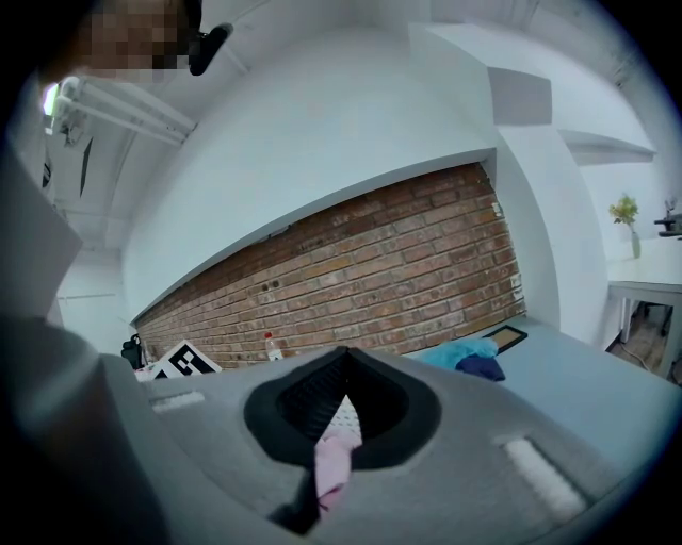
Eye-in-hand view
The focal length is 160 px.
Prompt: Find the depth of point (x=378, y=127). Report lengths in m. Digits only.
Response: 0.481

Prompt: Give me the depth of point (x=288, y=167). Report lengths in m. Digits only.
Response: 0.569

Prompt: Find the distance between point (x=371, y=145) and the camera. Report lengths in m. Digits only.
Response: 0.490

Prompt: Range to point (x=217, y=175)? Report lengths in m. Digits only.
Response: 0.686

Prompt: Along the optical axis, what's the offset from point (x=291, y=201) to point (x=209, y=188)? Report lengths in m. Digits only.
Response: 0.138

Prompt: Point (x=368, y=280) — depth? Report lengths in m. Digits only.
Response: 0.635

